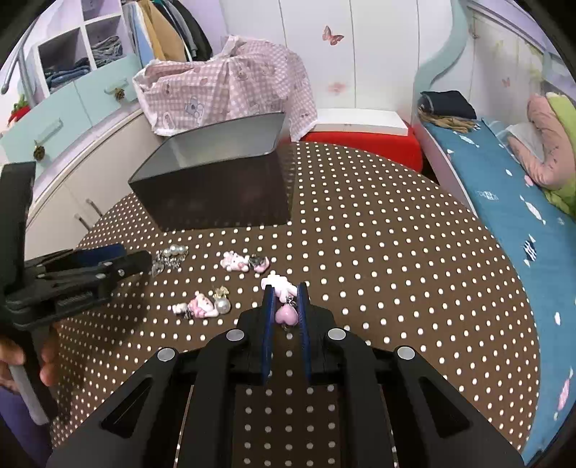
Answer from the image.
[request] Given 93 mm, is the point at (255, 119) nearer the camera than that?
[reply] nope
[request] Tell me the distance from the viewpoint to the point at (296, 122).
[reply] 1019 mm
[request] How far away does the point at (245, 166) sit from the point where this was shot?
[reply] 147 mm
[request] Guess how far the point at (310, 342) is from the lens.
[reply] 76 mm
